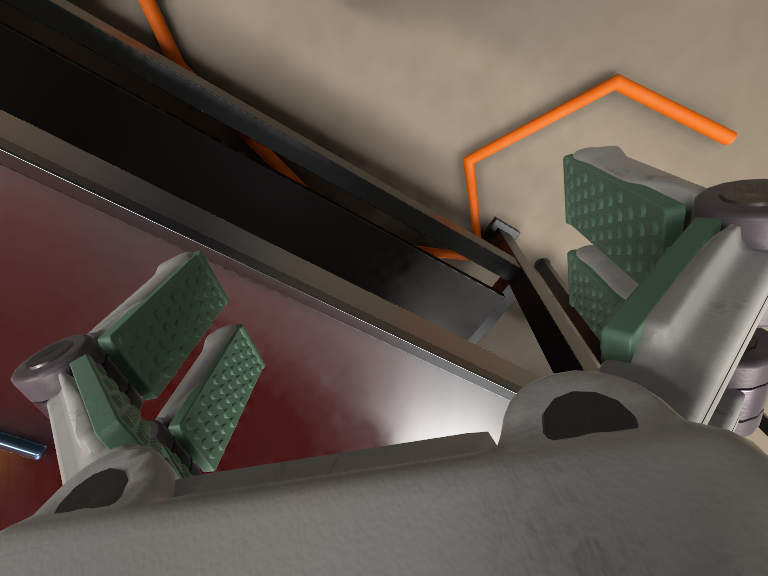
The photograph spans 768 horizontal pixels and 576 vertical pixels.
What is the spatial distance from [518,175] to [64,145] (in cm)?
102.8

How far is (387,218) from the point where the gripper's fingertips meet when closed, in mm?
1063

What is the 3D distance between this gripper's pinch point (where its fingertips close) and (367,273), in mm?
758

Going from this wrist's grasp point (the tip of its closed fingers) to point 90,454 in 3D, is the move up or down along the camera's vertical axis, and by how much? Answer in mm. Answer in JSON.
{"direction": "down", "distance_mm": 29}

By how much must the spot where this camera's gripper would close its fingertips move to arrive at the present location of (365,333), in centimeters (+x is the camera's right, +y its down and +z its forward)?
(-1.9, 4.5, 22.2)

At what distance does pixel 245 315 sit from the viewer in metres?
0.363

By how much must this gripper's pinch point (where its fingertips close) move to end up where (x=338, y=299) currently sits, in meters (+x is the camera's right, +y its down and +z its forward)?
(-0.043, 0.014, 0.219)

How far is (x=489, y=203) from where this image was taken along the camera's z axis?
1.140m

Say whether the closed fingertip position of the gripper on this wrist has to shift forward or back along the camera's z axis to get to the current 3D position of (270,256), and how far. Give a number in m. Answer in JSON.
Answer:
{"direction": "forward", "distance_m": 0.220}

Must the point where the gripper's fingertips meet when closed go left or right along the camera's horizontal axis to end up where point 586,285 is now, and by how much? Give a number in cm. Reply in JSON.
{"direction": "right", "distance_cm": 5.7}

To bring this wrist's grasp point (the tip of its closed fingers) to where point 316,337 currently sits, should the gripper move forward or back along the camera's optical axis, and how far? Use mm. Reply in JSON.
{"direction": "forward", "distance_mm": 245}

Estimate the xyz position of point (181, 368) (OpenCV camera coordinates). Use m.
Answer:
(-0.208, 0.083, 0.399)

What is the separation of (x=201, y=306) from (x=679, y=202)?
0.122 metres

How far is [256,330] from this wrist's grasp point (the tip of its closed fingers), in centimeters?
27.6

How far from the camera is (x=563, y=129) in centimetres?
103.2

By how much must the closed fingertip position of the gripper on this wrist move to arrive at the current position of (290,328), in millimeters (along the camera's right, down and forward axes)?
(-91, 42, 240)

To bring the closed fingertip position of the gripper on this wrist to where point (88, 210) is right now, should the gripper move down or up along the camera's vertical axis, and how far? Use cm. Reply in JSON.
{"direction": "up", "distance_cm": 5.9}

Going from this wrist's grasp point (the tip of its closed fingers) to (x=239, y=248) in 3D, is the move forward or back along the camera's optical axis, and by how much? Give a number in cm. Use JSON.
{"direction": "forward", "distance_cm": 20.5}

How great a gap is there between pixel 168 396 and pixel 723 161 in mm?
1406

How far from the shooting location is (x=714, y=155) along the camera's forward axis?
105.5cm
